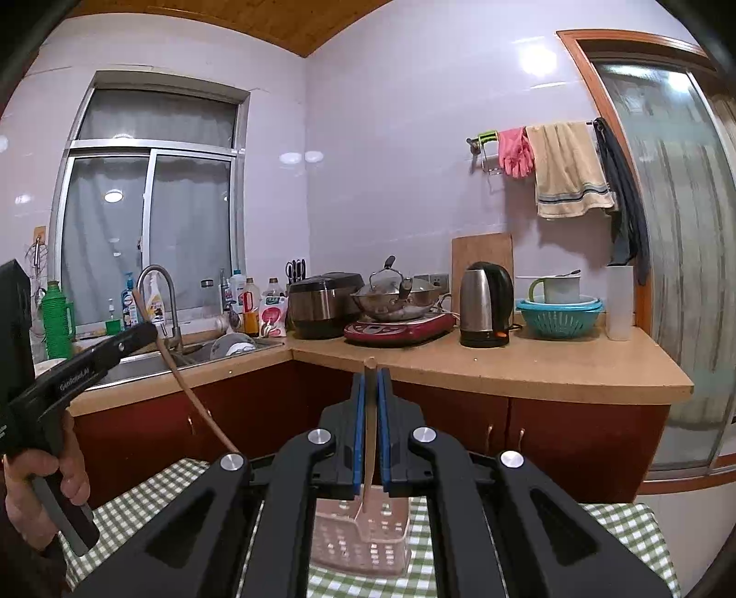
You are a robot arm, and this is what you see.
**Of the spot at pixel (251, 115) and the spot at pixel (542, 105), which lies nearer to the camera?**
the spot at pixel (542, 105)

**I'd like the distance from the camera to the spot at pixel (299, 153). [inches]**
around 64.8 inches

**Quick sanity check: the spot at pixel (468, 355) more than 10 inches out from the camera?**
yes

**From where the camera stands, is the spot at pixel (420, 404) or the spot at pixel (194, 335) closer?**
the spot at pixel (420, 404)

**If I drew a straight line from the spot at pixel (468, 355) to the spot at pixel (542, 105), how long would it be? [inches]**
around 40.6 inches

